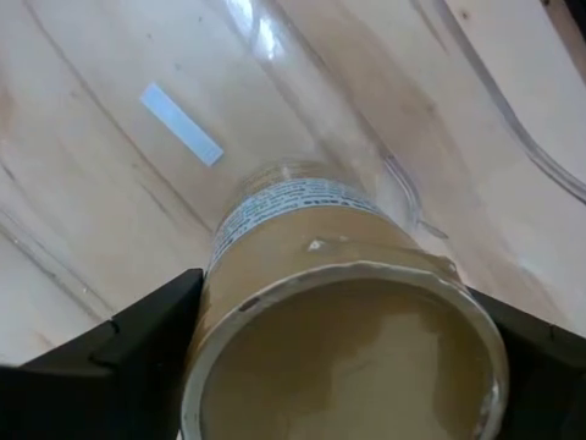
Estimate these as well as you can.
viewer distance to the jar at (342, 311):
74 mm
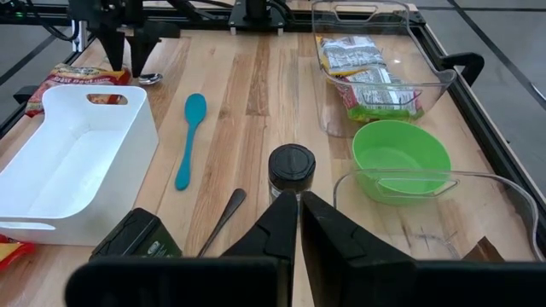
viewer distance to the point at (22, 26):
677 mm
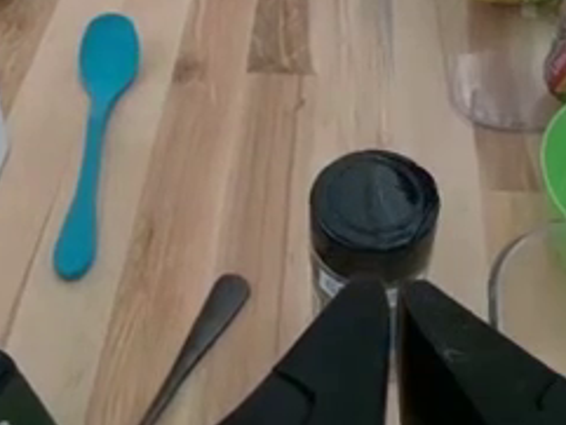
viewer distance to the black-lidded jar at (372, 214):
252 mm
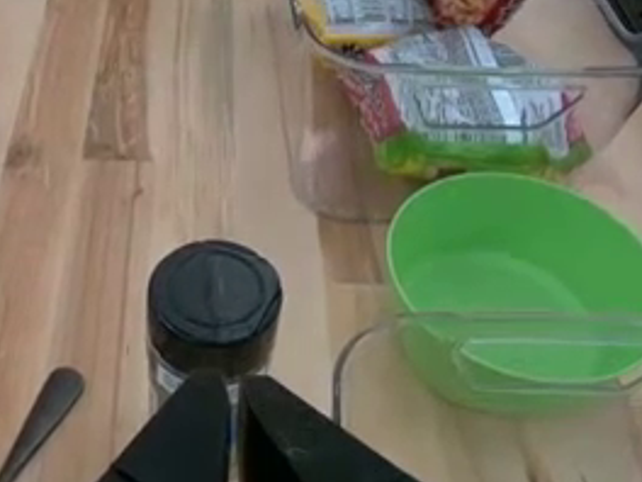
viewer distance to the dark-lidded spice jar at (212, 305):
251 mm
